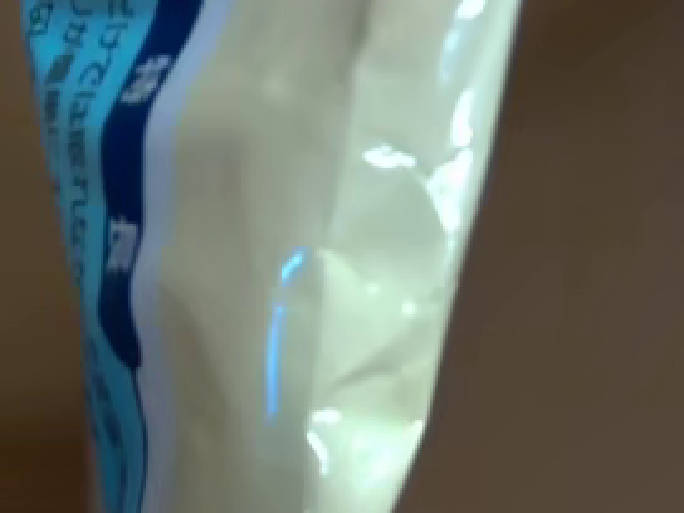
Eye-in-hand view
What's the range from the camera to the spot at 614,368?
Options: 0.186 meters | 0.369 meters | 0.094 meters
0.369 meters

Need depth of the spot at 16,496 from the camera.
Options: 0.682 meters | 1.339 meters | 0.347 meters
0.347 meters

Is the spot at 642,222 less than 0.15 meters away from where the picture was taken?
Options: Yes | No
No

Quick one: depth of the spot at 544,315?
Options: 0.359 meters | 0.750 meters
0.359 meters

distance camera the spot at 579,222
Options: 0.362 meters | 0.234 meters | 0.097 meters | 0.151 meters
0.362 meters

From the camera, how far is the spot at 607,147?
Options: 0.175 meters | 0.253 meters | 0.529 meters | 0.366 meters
0.366 meters

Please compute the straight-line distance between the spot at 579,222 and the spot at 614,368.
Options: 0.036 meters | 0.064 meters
0.064 meters

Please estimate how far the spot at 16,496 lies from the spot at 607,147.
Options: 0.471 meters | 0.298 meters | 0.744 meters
0.298 meters

